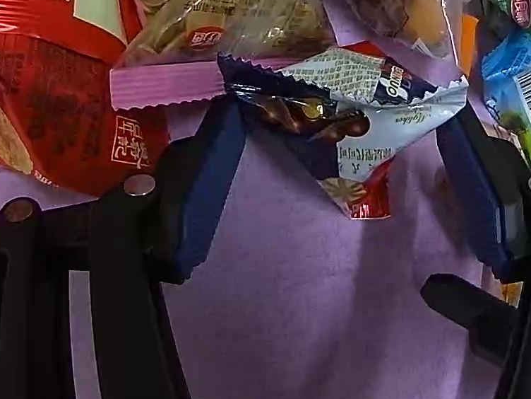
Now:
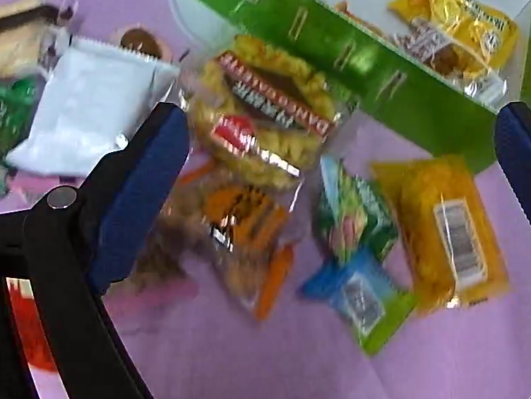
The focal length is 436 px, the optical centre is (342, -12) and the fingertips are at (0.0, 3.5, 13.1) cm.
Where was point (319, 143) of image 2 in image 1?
out of view
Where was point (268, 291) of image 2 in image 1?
[466, 42]
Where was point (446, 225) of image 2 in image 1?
out of view
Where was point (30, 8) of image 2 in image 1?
out of view
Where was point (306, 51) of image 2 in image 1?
out of view
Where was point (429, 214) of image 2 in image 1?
out of view
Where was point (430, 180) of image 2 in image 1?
out of view
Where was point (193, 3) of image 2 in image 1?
out of view
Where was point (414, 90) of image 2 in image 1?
out of view
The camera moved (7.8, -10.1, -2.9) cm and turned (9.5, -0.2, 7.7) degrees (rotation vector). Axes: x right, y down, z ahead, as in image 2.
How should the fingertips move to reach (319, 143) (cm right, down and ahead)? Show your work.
Match in image 1: out of view, so can't triangulate
Depth ≈ 23.9 cm
Right of the camera ≈ -1.3 cm
Down from the camera ≈ 8.9 cm
From the fingertips = (right, down, depth) - fingertips = (-1.3, 8.9, 23.9) - (0.0, 3.5, 13.1) = (-1.3, 5.4, 10.8) cm
Is that point where the fingertips would close? no
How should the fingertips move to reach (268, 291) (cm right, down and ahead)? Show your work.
Match in image 1: (466, 42)
Lens distortion: too large to triangulate
Depth ≈ 16.1 cm
Right of the camera ≈ -3.3 cm
Down from the camera ≈ 13.7 cm
From the fingertips = (right, down, depth) - fingertips = (-3.3, 13.7, 16.1) - (0.0, 3.5, 13.1) = (-3.3, 10.2, 3.0) cm
Is that point where the fingertips would close? no
